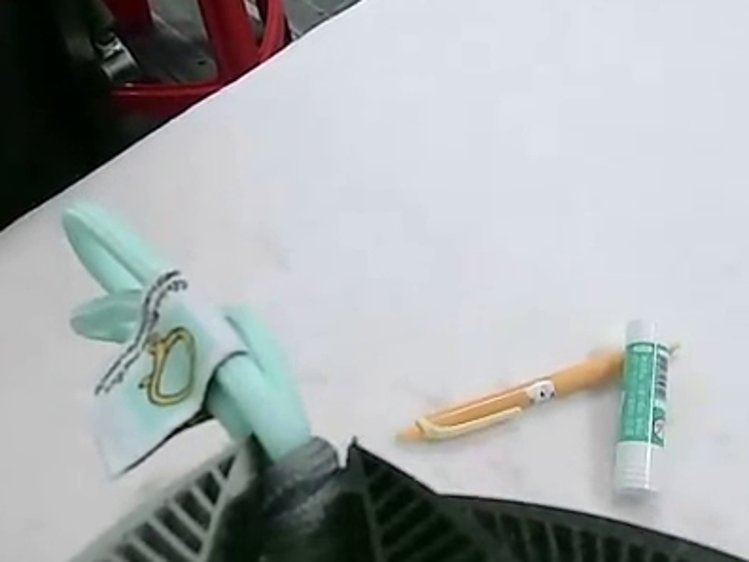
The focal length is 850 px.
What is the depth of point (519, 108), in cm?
53.1
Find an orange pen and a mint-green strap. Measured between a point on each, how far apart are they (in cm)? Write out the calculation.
Orange pen: at (507, 402), depth ~ 42.6 cm
Mint-green strap: at (260, 402), depth ~ 13.4 cm
Gap in the image plane ~ 10.4 cm
Depth gap = 42.6 - 13.4 = 29.2 cm
Straight-line distance = sqrt(gap in the image plane**2 + depth gap**2) = sqrt(10.4**2 + 29.2**2) = 31.0 cm
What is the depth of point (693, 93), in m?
0.52
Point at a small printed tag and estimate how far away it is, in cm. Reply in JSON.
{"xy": [148, 373], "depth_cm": 14.7}
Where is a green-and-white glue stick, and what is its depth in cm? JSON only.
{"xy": [644, 413], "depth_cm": 39.6}
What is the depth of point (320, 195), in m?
0.52
